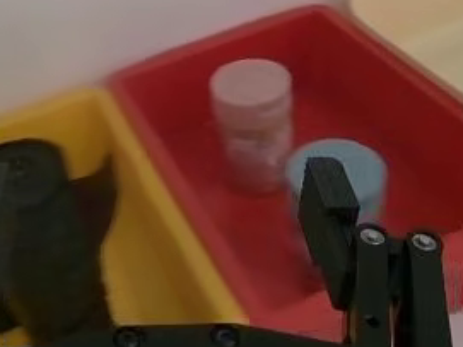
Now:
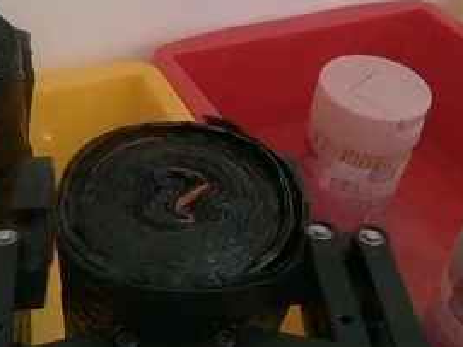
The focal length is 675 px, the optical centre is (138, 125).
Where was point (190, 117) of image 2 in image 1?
[133, 125]
